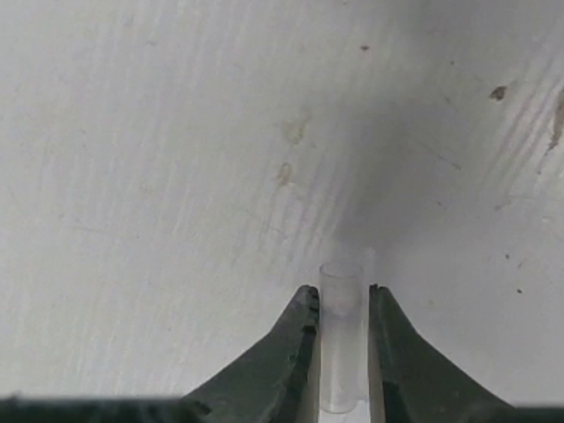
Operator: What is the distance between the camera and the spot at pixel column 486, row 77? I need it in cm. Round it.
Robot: 14 cm from the camera.
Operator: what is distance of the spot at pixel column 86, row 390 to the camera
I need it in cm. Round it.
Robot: I'd estimate 20 cm.
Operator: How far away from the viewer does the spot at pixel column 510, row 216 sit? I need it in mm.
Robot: About 149 mm from the camera.
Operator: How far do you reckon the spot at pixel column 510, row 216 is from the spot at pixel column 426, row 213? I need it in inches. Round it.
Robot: About 1 in, straight-line.
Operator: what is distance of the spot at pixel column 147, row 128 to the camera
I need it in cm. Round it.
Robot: It's roughly 17 cm from the lens.
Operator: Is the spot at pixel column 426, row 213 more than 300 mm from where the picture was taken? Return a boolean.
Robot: False
